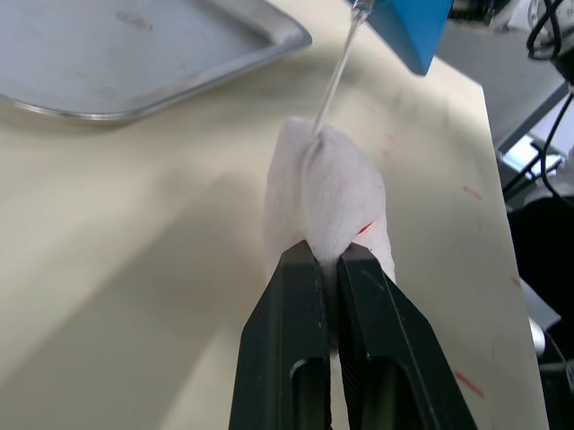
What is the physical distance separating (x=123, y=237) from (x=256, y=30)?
0.979ft

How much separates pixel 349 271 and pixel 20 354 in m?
0.100

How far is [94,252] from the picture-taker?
0.432 feet

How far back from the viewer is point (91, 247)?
13.2 cm

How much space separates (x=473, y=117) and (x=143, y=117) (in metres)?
0.437

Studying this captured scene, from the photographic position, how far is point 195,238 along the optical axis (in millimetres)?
154

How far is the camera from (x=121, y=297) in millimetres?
124

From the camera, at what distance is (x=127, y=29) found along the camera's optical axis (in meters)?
0.257

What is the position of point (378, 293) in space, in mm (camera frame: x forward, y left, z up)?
(69, -18, -15)

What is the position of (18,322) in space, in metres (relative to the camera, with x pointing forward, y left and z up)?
(0.107, 0.082, -0.033)

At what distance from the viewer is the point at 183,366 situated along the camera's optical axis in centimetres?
11.7

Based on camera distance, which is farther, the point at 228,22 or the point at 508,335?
the point at 228,22

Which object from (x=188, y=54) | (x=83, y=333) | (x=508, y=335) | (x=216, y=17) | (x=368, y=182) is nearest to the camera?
(x=368, y=182)

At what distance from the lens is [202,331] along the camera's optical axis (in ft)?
0.418

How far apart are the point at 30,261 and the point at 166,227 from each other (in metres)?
0.049

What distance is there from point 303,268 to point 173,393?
0.231ft

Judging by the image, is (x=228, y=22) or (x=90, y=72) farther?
(x=228, y=22)

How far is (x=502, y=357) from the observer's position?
0.182 m

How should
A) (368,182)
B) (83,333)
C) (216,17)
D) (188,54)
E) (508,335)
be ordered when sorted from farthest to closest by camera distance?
(216,17) → (188,54) → (508,335) → (83,333) → (368,182)

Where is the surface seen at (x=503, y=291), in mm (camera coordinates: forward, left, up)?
(222, -138, -49)

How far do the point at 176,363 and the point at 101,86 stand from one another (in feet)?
0.525

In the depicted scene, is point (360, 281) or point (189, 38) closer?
point (360, 281)

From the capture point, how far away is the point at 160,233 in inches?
5.84
